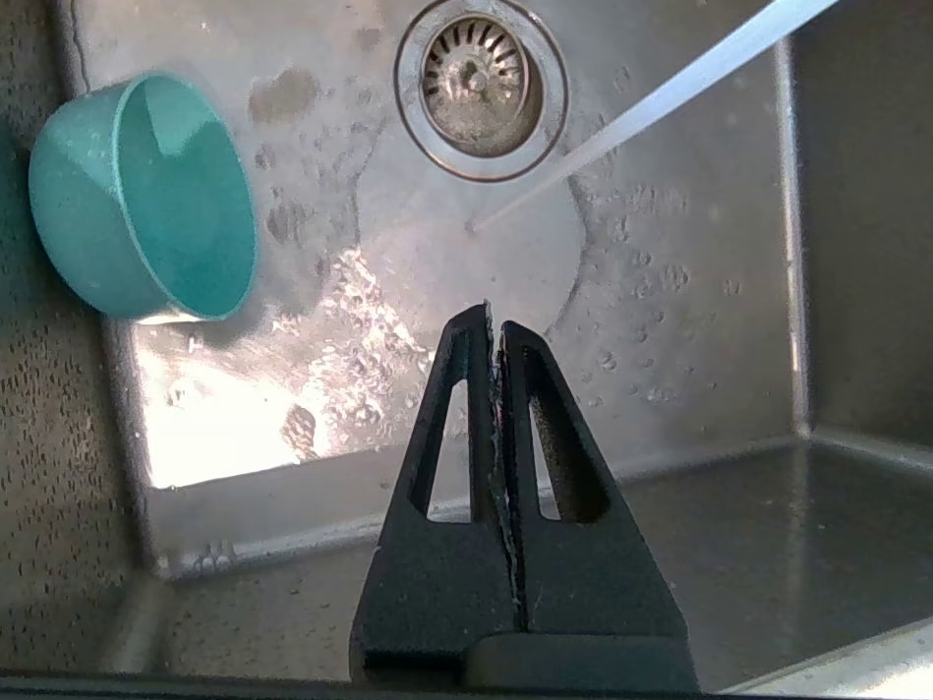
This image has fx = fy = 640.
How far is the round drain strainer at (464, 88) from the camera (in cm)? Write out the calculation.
Real size ≈ 9.4 cm
Opposite edges: (396, 88), (564, 88)
Size in pixels = 564 - 396 = 168 px
Depth = focal length × real size / size in pixels = 640 × 9.4 / 168 = 35.8 cm
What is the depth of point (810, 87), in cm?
37.5
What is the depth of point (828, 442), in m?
0.397
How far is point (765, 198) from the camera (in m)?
0.399
